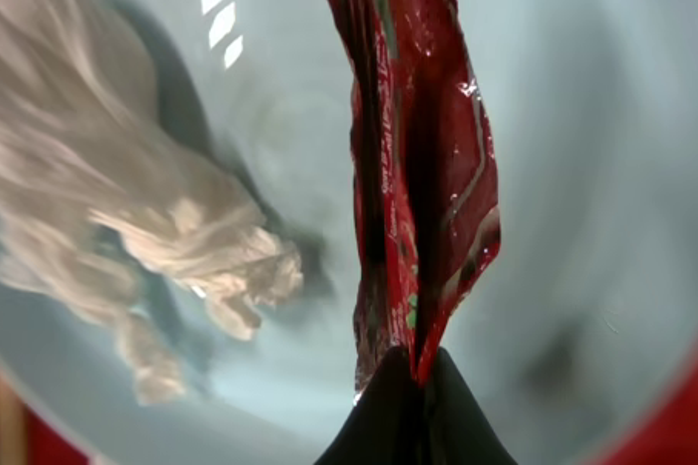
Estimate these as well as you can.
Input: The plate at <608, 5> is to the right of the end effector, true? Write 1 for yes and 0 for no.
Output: 1
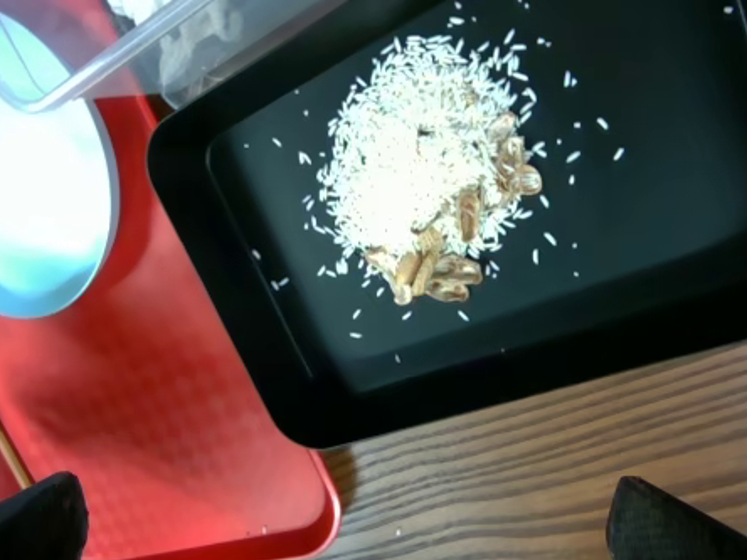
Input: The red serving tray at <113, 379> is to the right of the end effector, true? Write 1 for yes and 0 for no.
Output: 0
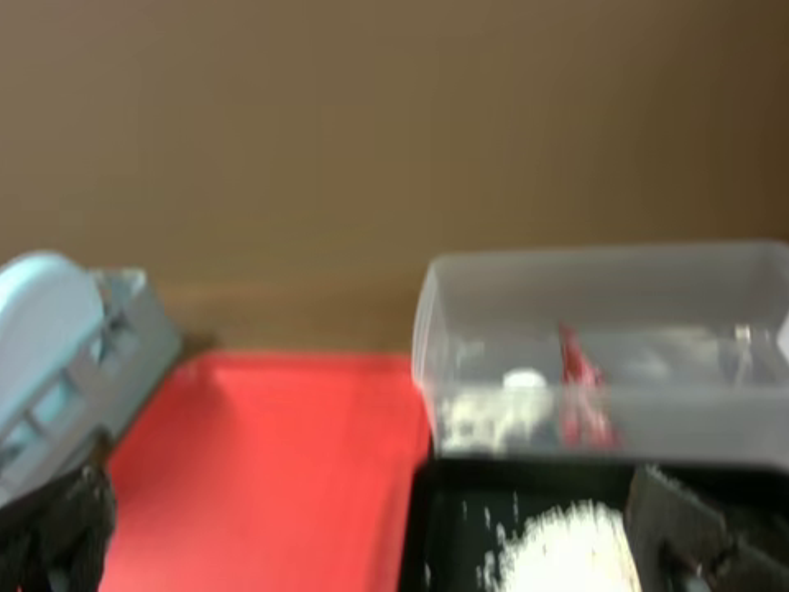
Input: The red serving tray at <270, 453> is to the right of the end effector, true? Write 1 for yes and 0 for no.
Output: 0
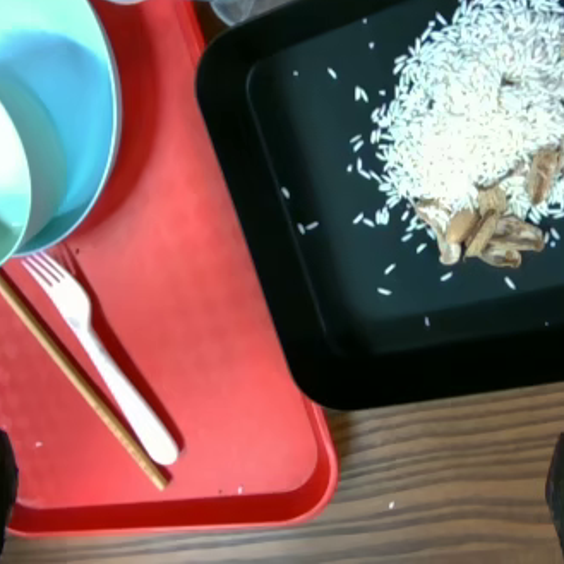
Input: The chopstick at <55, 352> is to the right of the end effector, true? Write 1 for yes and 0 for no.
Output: 0
